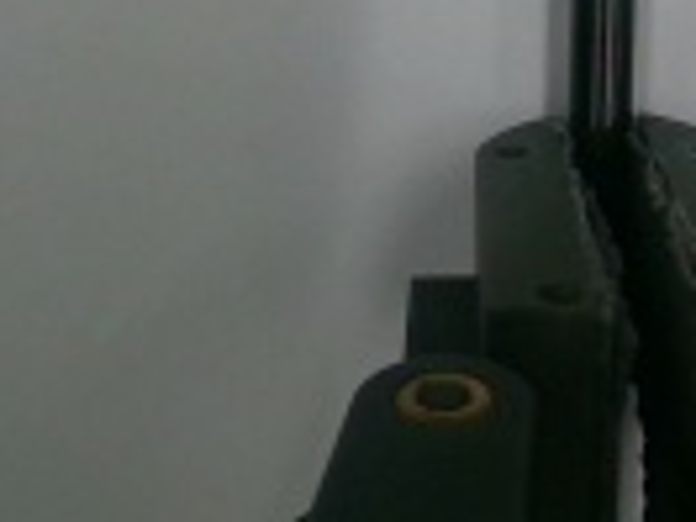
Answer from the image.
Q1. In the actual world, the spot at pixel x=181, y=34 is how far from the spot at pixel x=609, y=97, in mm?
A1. about 43mm

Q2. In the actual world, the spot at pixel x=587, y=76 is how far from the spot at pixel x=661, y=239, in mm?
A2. about 28mm

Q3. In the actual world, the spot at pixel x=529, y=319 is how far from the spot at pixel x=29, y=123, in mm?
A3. about 66mm

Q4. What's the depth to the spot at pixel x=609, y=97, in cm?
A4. about 10.1cm

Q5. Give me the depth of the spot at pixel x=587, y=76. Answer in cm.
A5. about 10.4cm

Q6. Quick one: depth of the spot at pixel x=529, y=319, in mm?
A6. about 73mm

